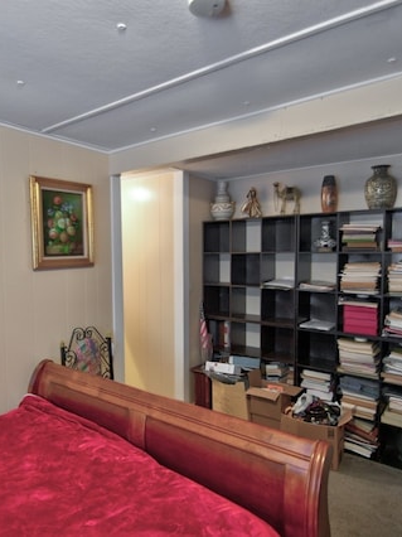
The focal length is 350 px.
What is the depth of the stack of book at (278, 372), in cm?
324.6
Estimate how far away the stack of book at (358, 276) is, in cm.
282.4
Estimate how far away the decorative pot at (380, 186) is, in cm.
274.4
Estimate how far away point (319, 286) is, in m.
3.06
